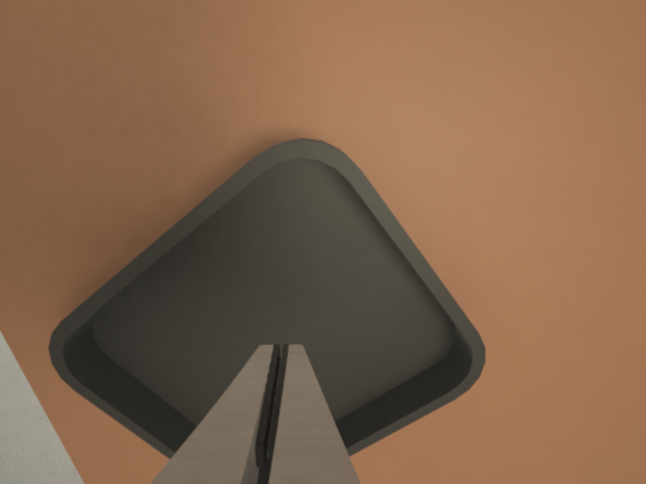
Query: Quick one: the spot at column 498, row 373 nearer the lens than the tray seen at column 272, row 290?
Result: no
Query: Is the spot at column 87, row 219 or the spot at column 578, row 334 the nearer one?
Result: spot at column 87, row 219
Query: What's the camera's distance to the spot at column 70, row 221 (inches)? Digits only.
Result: 6.2
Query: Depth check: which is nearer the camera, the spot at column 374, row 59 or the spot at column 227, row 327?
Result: spot at column 374, row 59
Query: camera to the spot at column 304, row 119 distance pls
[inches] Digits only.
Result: 5.6
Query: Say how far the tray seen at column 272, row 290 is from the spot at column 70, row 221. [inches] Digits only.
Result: 4.2
